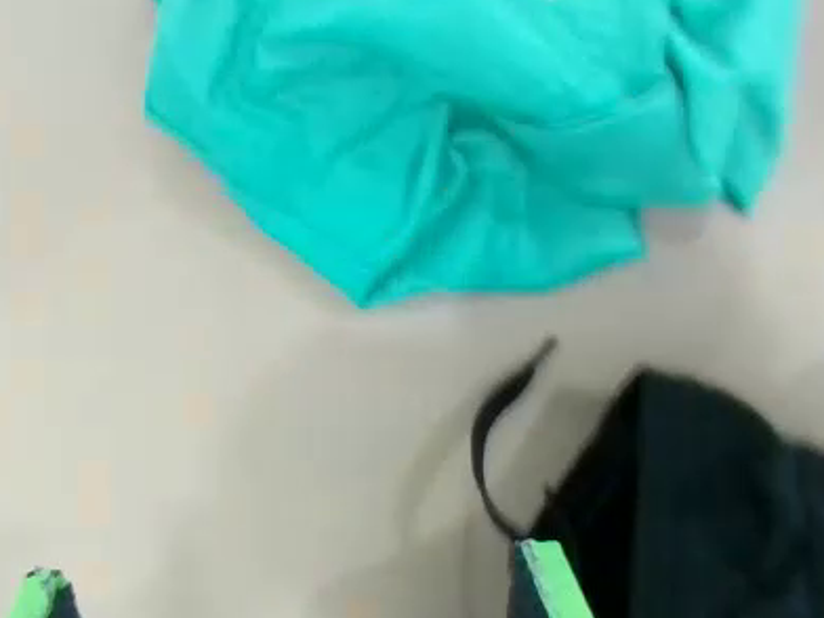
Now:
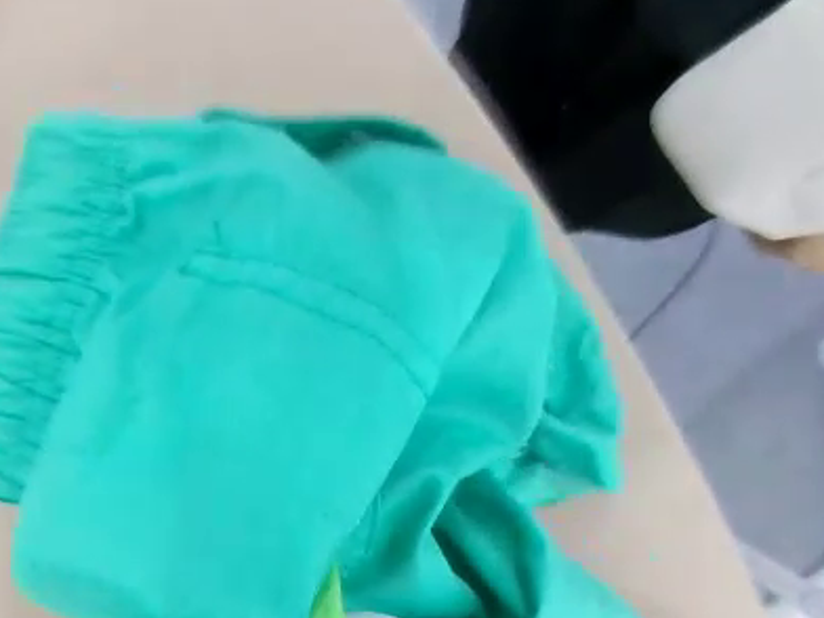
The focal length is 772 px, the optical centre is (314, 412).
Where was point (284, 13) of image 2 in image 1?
out of view
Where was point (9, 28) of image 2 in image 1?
out of view
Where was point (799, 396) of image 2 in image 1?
out of view
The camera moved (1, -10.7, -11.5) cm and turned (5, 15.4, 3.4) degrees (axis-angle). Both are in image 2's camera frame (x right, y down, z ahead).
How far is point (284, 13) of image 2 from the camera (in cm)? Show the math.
Same point in image 1: out of view, so can't triangulate
Depth ≈ 39.8 cm
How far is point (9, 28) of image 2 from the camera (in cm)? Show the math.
Same point in image 1: out of view, so can't triangulate
Depth ≈ 39.2 cm
